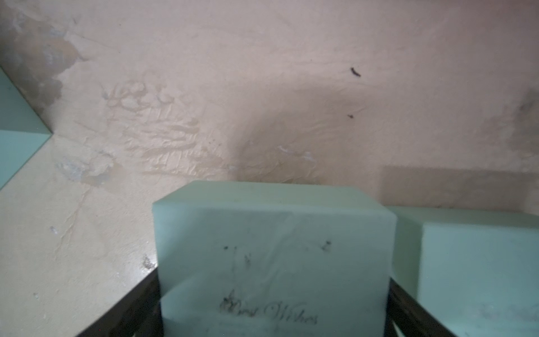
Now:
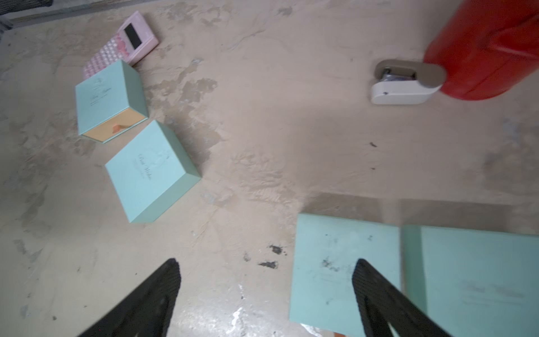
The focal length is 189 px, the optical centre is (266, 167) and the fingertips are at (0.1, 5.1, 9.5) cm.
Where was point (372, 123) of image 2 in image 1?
[357, 30]
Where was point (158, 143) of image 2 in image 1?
out of view
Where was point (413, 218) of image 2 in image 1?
[400, 196]
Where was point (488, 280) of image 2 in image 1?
[509, 301]
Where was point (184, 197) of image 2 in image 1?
[26, 169]
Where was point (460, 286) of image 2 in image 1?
[468, 311]
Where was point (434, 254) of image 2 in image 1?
[435, 266]
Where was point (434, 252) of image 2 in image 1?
[435, 262]
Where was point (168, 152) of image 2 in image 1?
out of view
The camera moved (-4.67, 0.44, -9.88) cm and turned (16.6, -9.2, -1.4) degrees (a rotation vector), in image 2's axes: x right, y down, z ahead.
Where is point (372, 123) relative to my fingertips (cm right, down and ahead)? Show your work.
Match in image 1: (357, 30)
Lens distortion: small
Without the rotation = (357, 30) rotated by (-16.6, 9.2, 1.4) degrees = (383, 95)
Shift in y = 95 - 123 = -28 px
Pixels from centre = 95 - 167 = -72 px
Depth = (focal length * move down - pixels from centre * move ahead) / shift = (189 * 0.44 - (-72) * (-9.88)) / (-28) = (83.16 - 711.36) / (-28) = -628.2 / (-28) = 22.4 cm
Right of the camera: about 12.6 cm
Down from the camera: about -4.8 cm
From the fingertips = (right, down, depth) - fingertips = (12.6, -4.8, 22.4) - (0.1, 5.1, 9.5) = (12.5, -9.9, 12.9) cm
Is that point where the fingertips would close? no
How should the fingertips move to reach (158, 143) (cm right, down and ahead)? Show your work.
Match in image 1: out of view, so can't triangulate
Estimated depth: about 25.3 cm
Right of the camera: about -14.4 cm
Down from the camera: about -2.9 cm
From the fingertips = (right, down, depth) - fingertips = (-14.4, -2.9, 25.3) - (0.1, 5.1, 9.5) = (-14.5, -8.0, 15.8) cm
Is that point where the fingertips would close? no
